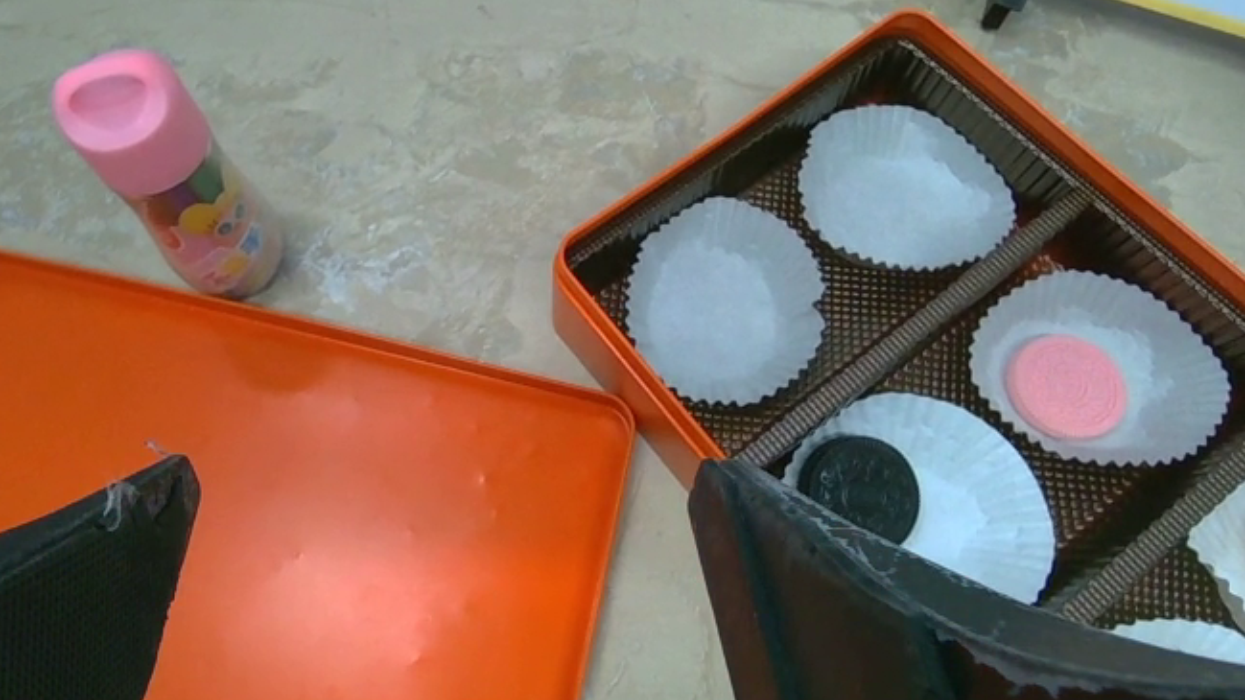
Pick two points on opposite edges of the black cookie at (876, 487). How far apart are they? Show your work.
Physical size: about 4.5 cm
Opposite edges: (814, 450), (918, 512)
Size in the image = sqrt((918 - 814)^2 + (512 - 450)^2) = 121 px
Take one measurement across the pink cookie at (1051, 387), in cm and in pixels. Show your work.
Physical size: about 4.8 cm
Opposite edges: (1006, 387), (1127, 387)
Size in the image = 1127 - 1006 = 121 px
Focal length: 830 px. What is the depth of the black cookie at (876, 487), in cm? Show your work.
Distance from the camera = focal length * physical size / size in the image = 830 * 4.5 / 121 = 30.9 cm
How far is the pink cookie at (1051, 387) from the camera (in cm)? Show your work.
Distance from the camera = focal length * physical size / size in the image = 830 * 4.8 / 121 = 32.9 cm
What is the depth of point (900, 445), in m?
0.323
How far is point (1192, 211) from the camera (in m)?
0.370
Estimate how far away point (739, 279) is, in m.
0.348
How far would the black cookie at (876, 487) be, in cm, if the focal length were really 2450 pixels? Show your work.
Distance from the camera = focal length * physical size / size in the image = 2450 * 4.5 / 121 = 91.1 cm
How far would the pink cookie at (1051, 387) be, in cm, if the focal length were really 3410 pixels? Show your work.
Distance from the camera = focal length * physical size / size in the image = 3410 * 4.8 / 121 = 135.3 cm
